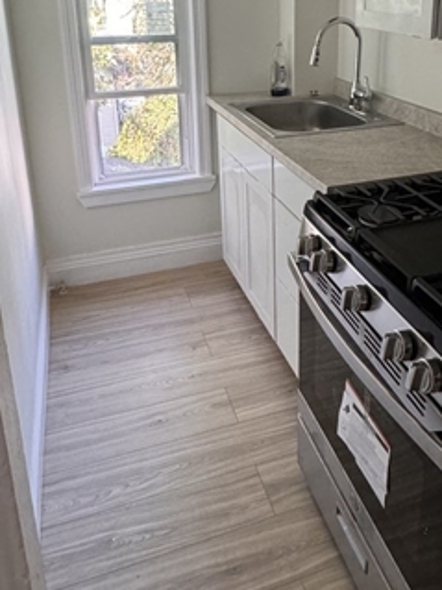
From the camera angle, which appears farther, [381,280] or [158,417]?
[158,417]

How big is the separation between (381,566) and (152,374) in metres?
1.27

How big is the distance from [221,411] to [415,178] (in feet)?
3.84

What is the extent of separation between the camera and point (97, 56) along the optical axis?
8.93 ft

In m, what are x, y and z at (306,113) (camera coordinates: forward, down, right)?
(2.66, -0.93, 0.43)

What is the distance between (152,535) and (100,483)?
10.8 inches

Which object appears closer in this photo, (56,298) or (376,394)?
(376,394)

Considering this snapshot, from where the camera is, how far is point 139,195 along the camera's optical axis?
3.03 metres

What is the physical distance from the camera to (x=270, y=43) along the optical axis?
277 centimetres

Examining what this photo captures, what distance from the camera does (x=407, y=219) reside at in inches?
53.8

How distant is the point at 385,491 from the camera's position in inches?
52.6

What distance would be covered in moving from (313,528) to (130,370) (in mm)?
1013

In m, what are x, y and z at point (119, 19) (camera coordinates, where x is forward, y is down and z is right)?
(2.65, -1.42, -0.53)

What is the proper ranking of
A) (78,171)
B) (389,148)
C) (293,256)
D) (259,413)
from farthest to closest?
(78,171)
(259,413)
(389,148)
(293,256)

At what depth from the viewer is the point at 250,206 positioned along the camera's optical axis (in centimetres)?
242

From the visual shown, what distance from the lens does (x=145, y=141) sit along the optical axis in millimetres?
3030

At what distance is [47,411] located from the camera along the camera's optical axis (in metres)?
2.38

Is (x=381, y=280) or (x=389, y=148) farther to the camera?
(x=389, y=148)

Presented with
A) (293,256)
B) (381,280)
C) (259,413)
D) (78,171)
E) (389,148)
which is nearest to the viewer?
(381,280)

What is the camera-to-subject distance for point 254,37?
2742 millimetres

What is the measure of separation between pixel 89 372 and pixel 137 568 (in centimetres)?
89

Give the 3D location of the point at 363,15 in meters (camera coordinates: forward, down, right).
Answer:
(1.82, -1.03, 0.52)

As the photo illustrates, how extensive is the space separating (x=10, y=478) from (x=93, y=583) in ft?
4.60
